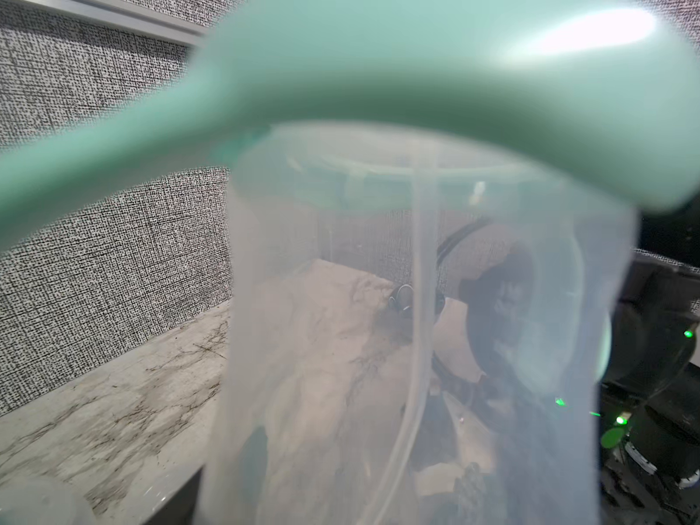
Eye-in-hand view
Point (117, 424) is how far from the camera? about 15.2 inches
depth of point (78, 270) about 19.1 inches
What is the direct line distance between point (200, 380) and point (125, 24)? about 19.5 inches
Camera-to-point (188, 385) range? about 17.4 inches
